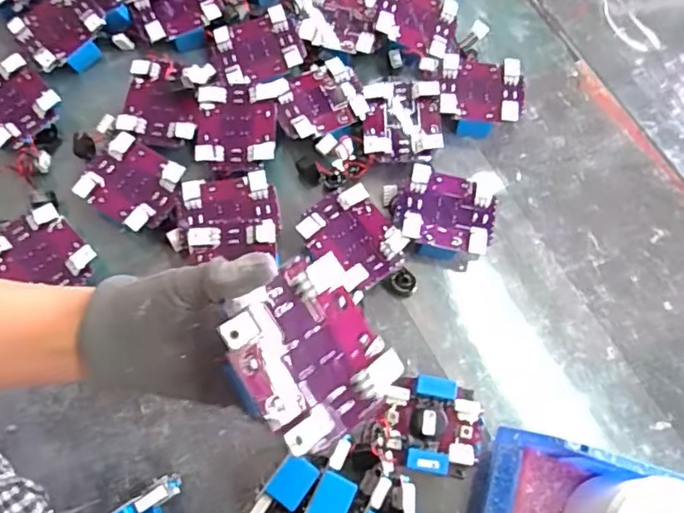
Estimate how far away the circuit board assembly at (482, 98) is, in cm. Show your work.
Edge pixels: (440, 94), (525, 94)
True size ≈ 9.6 cm
Size in the image = 525 - 440 = 85 px
Focal length ≈ 570 px
Distance = focal length · true size / size in the image = 570 · 9.6 / 85 = 64.4 cm
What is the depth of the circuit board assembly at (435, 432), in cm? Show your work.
Edge pixels: (435, 376), (436, 475)
True size ≈ 9.1 cm
Size in the image = √((436 - 435)² + (475 - 376)²) = 99 px
Distance = focal length · true size / size in the image = 570 · 9.1 / 99 = 52.4 cm
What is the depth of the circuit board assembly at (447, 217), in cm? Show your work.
Edge pixels: (384, 203), (497, 203)
True size ≈ 11.8 cm
Size in the image = 497 - 384 = 113 px
Distance = focal length · true size / size in the image = 570 · 11.8 / 113 = 59.5 cm
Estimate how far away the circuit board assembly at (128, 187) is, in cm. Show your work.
Edge pixels: (89, 163), (173, 215)
True size ≈ 10.3 cm
Size in the image = √((173 - 89)² + (215 - 163)²) = 99 px
Distance = focal length · true size / size in the image = 570 · 10.3 / 99 = 59.3 cm
